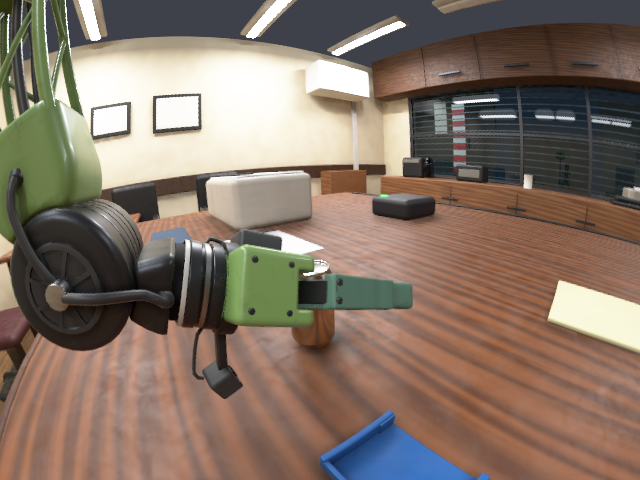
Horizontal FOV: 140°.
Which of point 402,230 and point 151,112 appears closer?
point 402,230

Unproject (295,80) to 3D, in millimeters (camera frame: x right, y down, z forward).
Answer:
(-363, -2365, 3372)

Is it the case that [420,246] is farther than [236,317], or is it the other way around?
[420,246]

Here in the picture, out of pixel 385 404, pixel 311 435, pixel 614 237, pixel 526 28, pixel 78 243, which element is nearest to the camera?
pixel 78 243

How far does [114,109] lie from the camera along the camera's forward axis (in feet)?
6.838

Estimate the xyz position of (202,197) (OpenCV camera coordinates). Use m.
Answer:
(-1.194, -0.432, 2.451)

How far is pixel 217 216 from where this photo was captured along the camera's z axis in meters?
1.349

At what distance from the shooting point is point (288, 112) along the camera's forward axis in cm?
344.1

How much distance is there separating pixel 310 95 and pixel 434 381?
407.8cm

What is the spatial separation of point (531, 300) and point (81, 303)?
2.159 feet

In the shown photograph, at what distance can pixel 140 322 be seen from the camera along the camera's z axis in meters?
0.128

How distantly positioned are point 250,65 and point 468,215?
330.8 centimetres

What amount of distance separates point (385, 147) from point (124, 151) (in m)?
4.279

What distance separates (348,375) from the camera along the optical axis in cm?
30.6

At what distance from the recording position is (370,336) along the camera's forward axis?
38.5cm

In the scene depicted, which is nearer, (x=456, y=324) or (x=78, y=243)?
(x=78, y=243)

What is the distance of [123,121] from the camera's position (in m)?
2.194

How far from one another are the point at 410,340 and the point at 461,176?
127.64 inches

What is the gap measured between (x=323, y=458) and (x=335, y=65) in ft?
13.559

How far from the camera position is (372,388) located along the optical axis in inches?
11.01

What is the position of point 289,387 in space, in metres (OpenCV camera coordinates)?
(-0.038, 0.183, 0.288)

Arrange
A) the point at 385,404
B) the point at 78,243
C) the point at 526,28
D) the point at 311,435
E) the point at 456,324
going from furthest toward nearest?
the point at 526,28 → the point at 456,324 → the point at 385,404 → the point at 311,435 → the point at 78,243

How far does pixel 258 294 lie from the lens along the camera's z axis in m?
0.144
